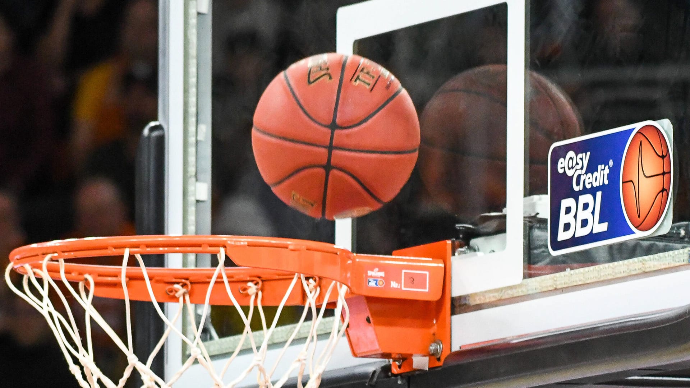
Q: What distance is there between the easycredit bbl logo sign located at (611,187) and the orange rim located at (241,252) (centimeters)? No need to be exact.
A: roughly 51cm
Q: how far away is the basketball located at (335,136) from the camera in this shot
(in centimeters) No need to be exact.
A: roughly 189cm
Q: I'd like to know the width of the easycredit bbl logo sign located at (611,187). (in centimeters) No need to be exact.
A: roughly 21cm
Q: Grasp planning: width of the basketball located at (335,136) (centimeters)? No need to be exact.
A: roughly 24cm
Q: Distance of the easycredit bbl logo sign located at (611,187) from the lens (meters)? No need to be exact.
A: roughly 1.76m
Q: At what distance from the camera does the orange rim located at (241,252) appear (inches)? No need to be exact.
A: roughly 71in
